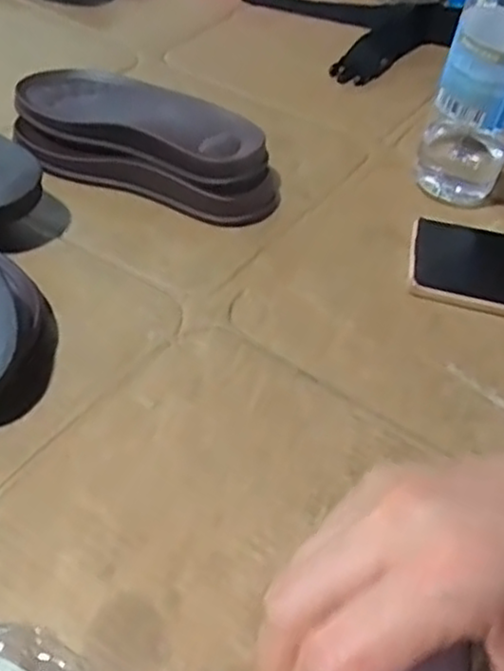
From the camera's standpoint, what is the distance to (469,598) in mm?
183

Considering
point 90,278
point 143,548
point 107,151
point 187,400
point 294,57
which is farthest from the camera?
point 294,57

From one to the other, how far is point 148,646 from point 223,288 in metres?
0.220

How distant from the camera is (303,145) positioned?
0.565m

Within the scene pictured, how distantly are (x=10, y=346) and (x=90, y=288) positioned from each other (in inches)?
3.84

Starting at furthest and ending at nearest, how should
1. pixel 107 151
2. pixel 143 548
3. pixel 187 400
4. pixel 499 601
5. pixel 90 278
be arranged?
pixel 107 151
pixel 90 278
pixel 187 400
pixel 143 548
pixel 499 601

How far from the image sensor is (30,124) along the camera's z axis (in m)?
0.522

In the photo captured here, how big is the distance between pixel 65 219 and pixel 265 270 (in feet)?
0.457

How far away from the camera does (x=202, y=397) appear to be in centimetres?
38.6

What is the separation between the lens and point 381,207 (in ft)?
1.719

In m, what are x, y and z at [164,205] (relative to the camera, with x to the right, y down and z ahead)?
(-0.060, -0.089, 0.490)

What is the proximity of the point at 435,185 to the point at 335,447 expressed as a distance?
0.260m

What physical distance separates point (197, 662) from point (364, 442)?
137 millimetres

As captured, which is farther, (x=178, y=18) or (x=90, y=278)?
(x=178, y=18)

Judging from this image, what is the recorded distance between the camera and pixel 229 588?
313 mm

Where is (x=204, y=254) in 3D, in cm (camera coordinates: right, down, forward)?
(-3.1, -5.3, 46.5)

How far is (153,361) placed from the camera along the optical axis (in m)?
0.397

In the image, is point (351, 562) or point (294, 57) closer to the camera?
point (351, 562)

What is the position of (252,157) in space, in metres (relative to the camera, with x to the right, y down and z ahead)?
(0.000, -0.122, 0.489)

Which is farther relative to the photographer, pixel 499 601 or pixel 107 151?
pixel 107 151

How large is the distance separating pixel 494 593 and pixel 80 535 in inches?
7.82

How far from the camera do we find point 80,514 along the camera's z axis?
1.085 feet

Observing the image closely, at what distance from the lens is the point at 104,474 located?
13.61 inches
